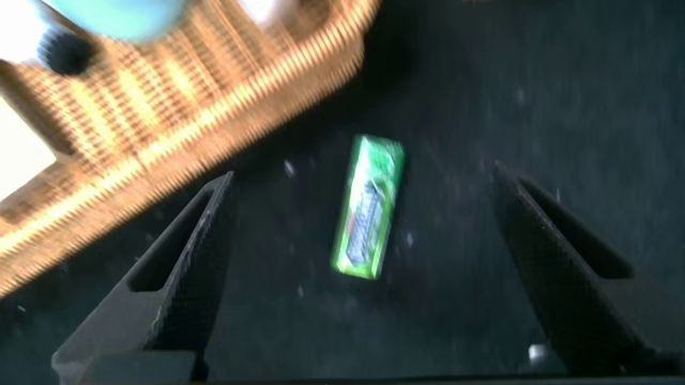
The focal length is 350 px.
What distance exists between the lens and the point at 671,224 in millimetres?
221

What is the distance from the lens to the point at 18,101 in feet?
0.700

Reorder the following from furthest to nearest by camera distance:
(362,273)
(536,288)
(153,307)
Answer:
(362,273), (536,288), (153,307)

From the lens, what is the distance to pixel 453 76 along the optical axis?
0.733 feet

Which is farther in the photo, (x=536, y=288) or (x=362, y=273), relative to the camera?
(x=362, y=273)

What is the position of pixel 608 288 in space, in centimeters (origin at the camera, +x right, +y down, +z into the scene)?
(5.9, 2.1, 7.3)

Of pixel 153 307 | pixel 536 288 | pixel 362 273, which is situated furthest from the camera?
pixel 362 273

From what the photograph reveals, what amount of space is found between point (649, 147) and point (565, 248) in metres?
0.207

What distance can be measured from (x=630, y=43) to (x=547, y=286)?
0.227m

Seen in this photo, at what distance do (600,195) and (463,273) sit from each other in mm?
102

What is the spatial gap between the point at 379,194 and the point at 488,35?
5.02 inches

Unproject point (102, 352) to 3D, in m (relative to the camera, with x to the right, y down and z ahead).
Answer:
(-0.043, 0.030, 0.063)

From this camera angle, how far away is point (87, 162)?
0.221 metres

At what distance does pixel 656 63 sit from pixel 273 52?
24.8cm

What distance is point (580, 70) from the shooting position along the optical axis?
0.731 ft

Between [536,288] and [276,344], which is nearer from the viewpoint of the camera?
[536,288]

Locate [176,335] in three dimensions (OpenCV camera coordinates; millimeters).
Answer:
(-35, 31, 75)

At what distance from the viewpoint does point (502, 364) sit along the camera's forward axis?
8.69 inches

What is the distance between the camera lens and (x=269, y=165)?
8.89 inches

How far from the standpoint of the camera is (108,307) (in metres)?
0.071

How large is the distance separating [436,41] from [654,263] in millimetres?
201

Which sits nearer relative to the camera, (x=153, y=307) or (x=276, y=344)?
(x=153, y=307)

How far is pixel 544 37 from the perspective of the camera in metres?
0.223
